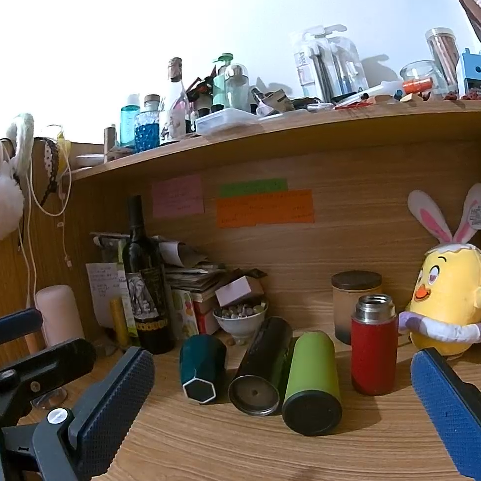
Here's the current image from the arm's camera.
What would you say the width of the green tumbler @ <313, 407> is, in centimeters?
I'd put it at 5.7 centimeters.
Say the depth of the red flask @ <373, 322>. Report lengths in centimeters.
34.7 centimeters or so.
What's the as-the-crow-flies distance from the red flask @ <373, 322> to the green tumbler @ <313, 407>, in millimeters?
Around 123 millimeters.
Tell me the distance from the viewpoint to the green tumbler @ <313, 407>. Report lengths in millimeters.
The green tumbler @ <313, 407> sits about 298 millimeters away.
